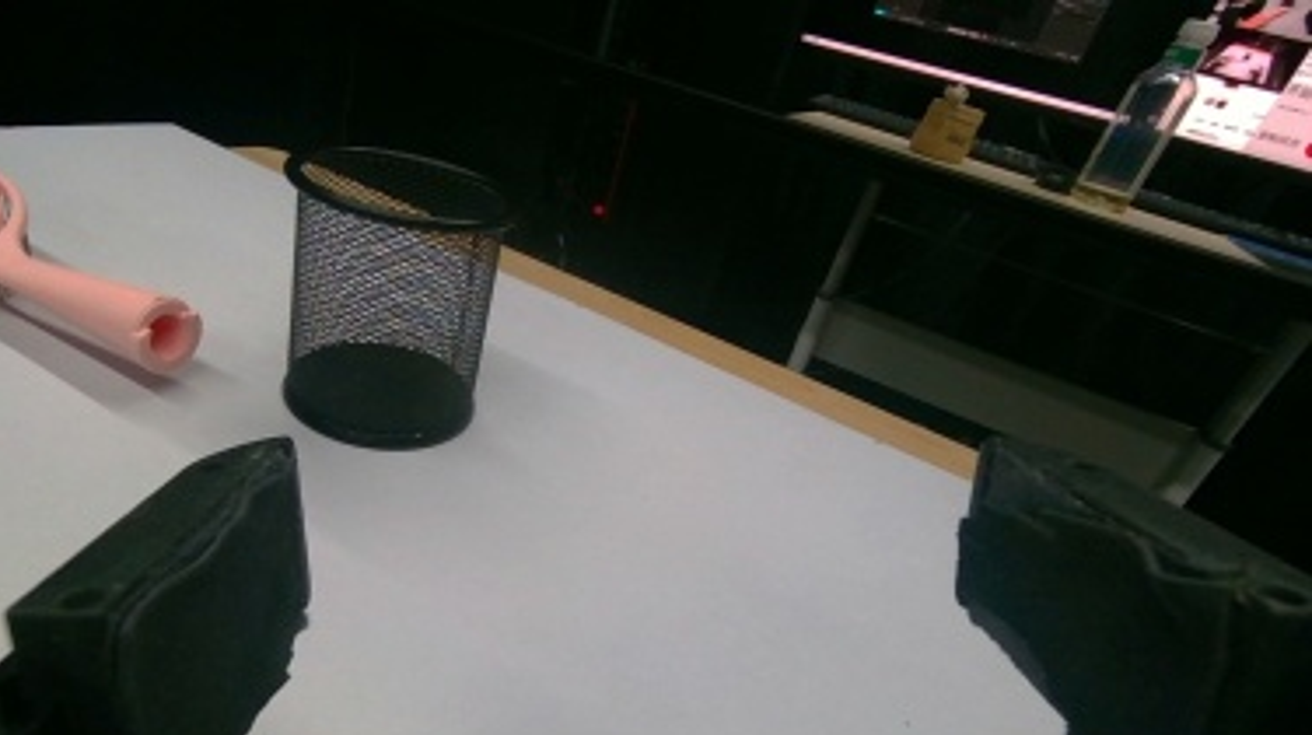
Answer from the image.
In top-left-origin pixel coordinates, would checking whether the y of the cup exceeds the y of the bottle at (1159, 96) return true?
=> Yes.
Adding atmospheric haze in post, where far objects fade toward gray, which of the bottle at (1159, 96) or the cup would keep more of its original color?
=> The cup.
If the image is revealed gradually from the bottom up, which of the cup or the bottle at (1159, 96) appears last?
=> The bottle.
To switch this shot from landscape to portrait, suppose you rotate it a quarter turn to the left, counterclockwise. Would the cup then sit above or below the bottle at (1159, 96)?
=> Below.
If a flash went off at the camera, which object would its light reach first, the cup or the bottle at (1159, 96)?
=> The cup.
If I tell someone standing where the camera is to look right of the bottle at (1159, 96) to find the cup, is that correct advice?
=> No.
